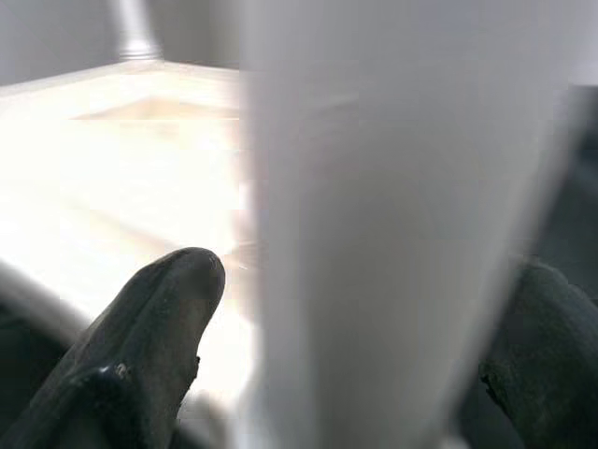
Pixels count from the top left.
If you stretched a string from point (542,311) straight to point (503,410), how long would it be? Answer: ~2.4 cm.
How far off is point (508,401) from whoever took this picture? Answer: ~7.5 cm.
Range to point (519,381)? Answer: ~7.2 cm.
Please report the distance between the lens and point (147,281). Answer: ~8.1 cm.
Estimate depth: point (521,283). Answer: ~7.7 cm.
